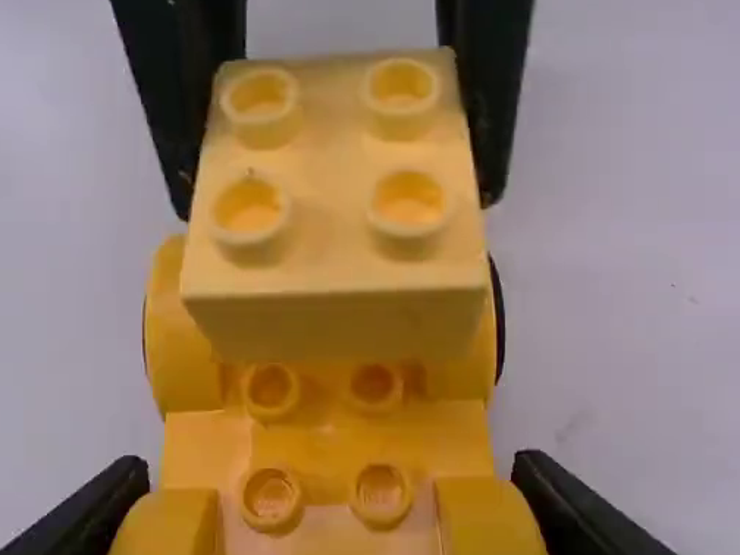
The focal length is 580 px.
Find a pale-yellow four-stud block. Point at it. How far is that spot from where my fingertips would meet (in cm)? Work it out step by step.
Where the fingertips would meet: pixel (334, 486), depth: about 9.5 cm
Pale-yellow four-stud block: pixel (332, 320), depth: about 6.5 cm
Ahead = object depth - fingertip depth = 6.5 - 9.5 = -3.0 cm
Right of the fingertips: about 0.0 cm
Down from the fingertips: about -3.0 cm
Total distance = sqrt(ahead^2 + right^2 + down^2) = sqrt((-3.0)^2 + 0.0^2 + (-3.0)^2) = 4.2 cm
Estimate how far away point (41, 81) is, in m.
0.174
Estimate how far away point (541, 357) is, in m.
0.117
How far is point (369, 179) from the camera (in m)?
0.066
